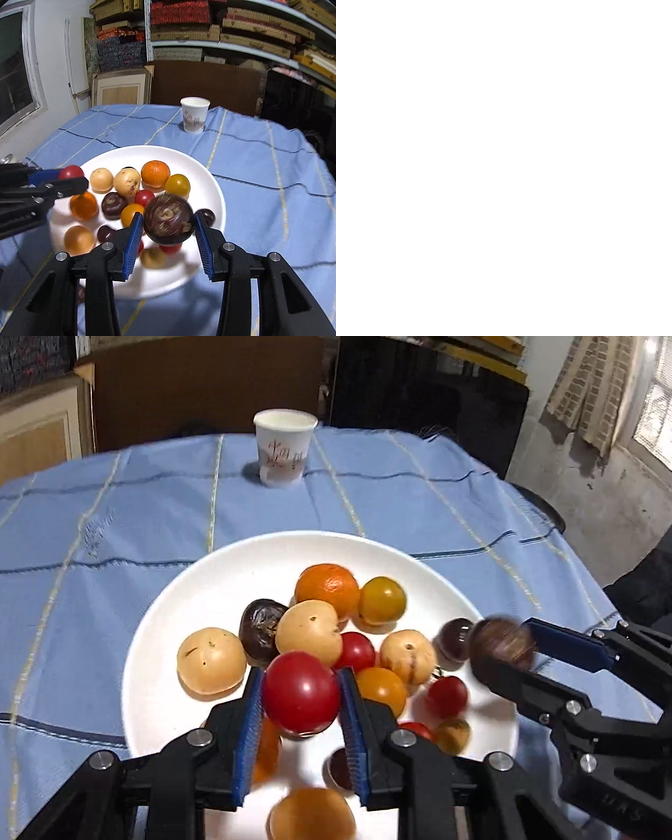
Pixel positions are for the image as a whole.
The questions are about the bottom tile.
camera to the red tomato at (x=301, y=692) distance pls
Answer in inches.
3.9 inches.
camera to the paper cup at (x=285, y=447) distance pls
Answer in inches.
13.2 inches.
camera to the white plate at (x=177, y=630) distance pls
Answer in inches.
8.1 inches.
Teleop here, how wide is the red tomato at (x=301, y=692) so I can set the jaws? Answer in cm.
2.8 centimetres.
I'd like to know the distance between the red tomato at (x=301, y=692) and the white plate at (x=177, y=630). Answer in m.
0.136 metres.
